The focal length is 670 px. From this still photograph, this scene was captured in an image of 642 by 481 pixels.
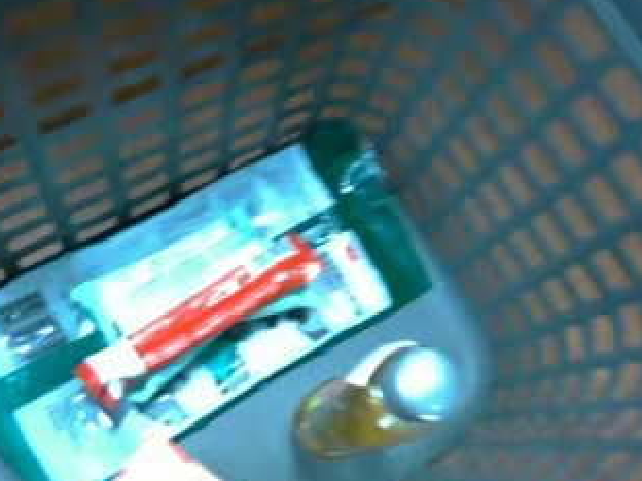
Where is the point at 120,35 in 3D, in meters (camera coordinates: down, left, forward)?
(-0.083, 0.082, 0.282)

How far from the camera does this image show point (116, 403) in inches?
14.27

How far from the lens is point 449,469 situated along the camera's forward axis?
1.250 feet

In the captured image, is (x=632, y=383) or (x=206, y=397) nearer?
(x=632, y=383)

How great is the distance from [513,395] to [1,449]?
0.31m

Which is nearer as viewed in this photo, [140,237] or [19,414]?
[19,414]

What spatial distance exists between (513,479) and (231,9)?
0.26 meters

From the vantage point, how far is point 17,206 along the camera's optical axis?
0.34 m

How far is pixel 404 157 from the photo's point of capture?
0.45 metres

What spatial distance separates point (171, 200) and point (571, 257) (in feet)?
0.81

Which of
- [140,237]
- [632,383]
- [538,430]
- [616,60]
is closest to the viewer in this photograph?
[616,60]

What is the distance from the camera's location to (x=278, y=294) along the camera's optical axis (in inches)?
15.68

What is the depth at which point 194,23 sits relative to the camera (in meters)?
0.30

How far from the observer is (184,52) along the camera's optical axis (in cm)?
31.5

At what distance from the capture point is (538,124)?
0.35m

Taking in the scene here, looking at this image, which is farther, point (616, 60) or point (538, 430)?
point (538, 430)

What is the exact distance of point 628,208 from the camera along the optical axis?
326mm

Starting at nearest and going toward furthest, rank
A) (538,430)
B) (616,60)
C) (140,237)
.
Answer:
(616,60)
(538,430)
(140,237)

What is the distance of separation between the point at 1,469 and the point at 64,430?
0.136ft

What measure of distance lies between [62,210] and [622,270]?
30.0cm

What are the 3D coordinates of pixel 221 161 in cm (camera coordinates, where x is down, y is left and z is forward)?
(-5.0, 6.3, 43.2)

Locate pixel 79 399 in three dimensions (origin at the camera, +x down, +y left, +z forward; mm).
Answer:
(93, 140, 383)

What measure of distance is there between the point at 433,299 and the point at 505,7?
0.672 feet
